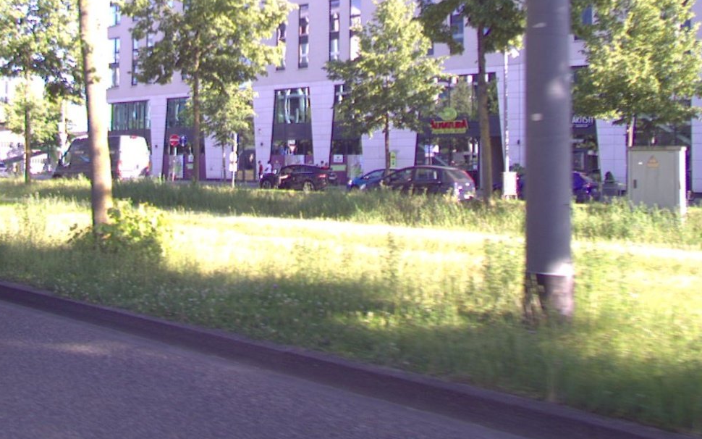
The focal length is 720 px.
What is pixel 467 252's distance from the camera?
10914 millimetres

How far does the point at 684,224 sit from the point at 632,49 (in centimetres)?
1478

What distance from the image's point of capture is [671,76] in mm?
26084

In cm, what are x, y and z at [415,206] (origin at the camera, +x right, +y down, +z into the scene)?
(144, -33, 1731)

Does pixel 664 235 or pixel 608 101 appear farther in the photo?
pixel 608 101

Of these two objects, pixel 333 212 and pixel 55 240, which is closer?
pixel 55 240

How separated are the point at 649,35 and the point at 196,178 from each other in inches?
658

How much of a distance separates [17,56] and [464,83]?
2826 cm

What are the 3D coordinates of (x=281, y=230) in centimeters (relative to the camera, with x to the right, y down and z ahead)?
(-129, 21, 1343)

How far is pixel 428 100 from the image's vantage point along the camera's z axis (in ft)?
102

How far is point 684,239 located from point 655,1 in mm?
15504

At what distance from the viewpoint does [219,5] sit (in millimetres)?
21477

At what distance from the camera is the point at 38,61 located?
95.0ft

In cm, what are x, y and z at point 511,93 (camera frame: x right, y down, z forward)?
(918, -715, 4314)

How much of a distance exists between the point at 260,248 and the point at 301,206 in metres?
7.51

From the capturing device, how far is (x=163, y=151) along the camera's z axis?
1392 inches

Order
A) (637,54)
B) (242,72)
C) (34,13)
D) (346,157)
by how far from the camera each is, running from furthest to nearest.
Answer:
(346,157) > (34,13) > (637,54) > (242,72)

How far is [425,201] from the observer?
57.5 ft

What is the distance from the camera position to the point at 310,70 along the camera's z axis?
5091 cm

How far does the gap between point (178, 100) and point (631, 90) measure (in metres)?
41.0

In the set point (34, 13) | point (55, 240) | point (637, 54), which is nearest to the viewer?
point (55, 240)

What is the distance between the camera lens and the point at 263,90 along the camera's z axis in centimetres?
5356

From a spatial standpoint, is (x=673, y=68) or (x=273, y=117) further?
(x=273, y=117)
